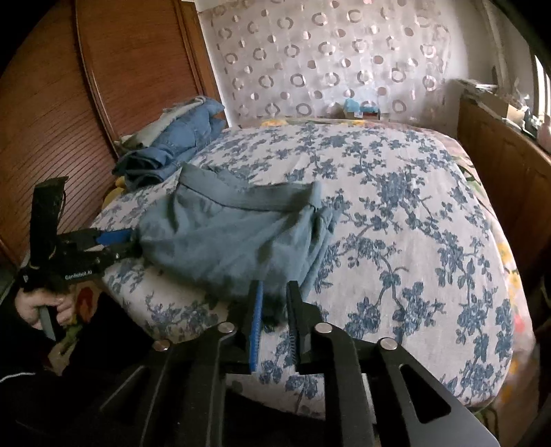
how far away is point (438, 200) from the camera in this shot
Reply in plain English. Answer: 203 mm from the camera.
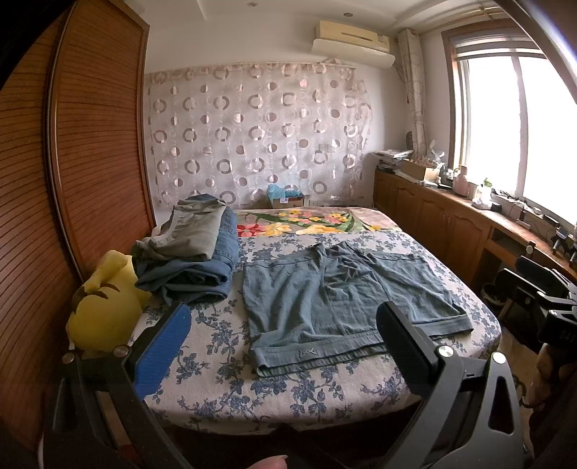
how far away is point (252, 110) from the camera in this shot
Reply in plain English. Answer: 1742 mm from the camera.
